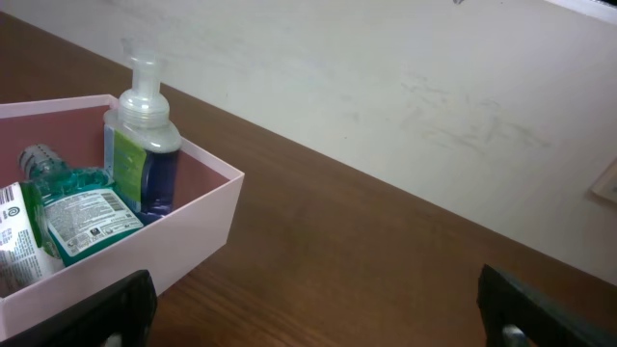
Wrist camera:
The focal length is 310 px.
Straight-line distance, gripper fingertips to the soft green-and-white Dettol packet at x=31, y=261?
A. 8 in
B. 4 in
A
